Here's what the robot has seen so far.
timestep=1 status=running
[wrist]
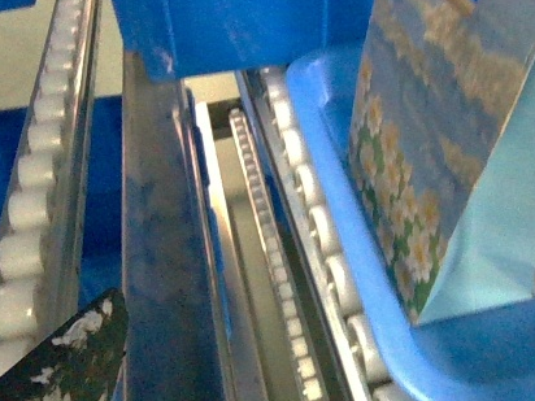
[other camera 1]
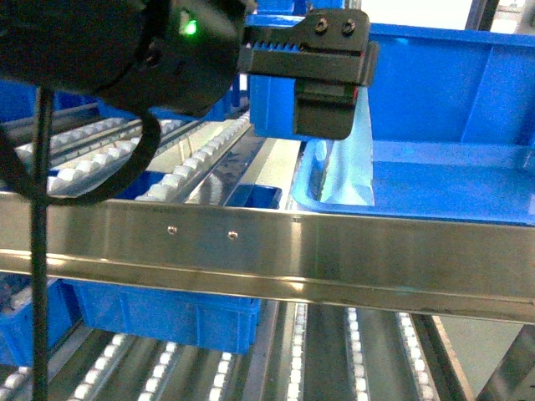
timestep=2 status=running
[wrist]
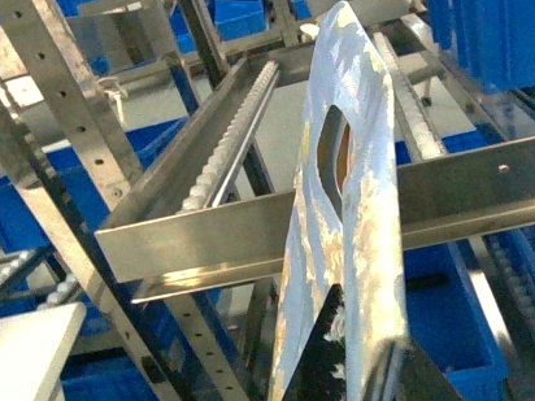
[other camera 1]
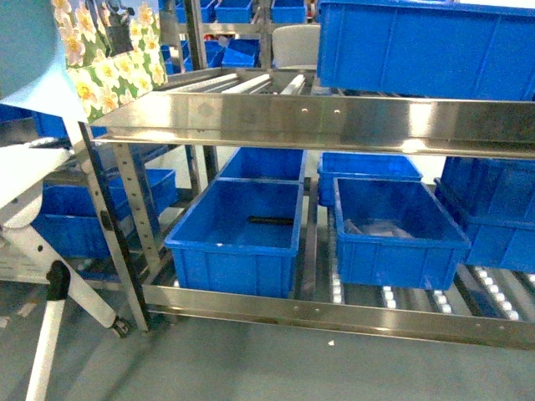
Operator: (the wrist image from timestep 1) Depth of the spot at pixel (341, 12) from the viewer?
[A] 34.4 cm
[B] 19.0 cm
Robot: A
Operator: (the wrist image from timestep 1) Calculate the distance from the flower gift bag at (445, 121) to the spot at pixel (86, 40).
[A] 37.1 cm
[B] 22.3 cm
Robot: A
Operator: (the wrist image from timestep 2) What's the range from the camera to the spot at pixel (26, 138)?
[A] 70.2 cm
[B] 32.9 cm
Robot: A
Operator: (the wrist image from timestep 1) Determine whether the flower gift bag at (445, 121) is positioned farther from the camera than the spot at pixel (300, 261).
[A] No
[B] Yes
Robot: A
